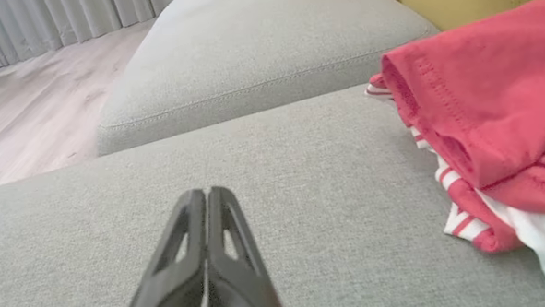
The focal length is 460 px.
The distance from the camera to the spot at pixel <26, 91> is 262.7 cm.
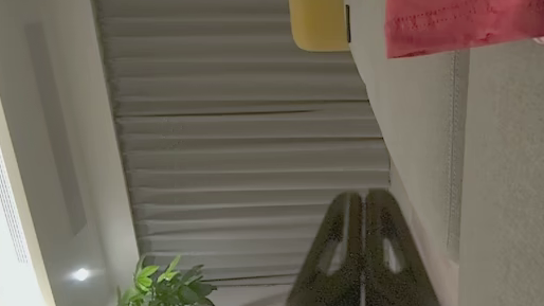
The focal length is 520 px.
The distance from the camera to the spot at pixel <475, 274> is 36.6 cm.
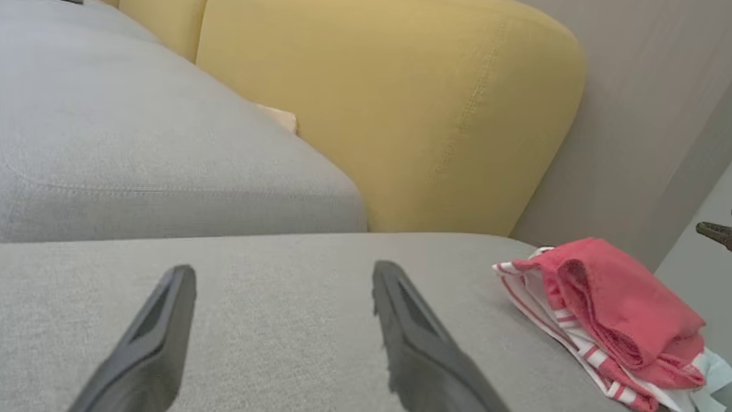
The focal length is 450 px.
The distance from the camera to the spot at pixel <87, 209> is 46.0 cm.
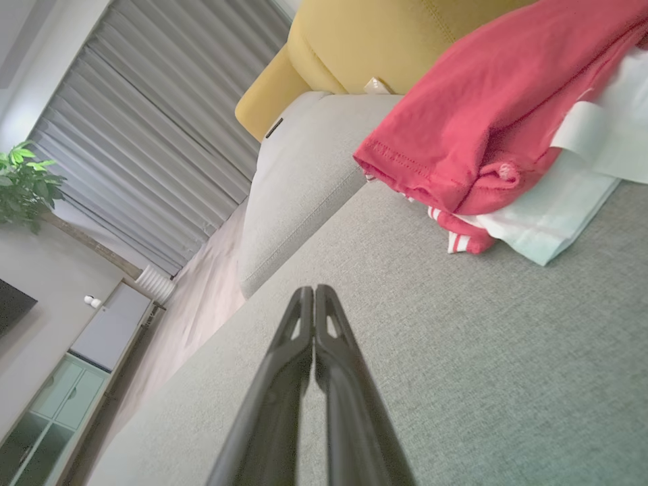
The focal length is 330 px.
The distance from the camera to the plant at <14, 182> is 273.3 cm.
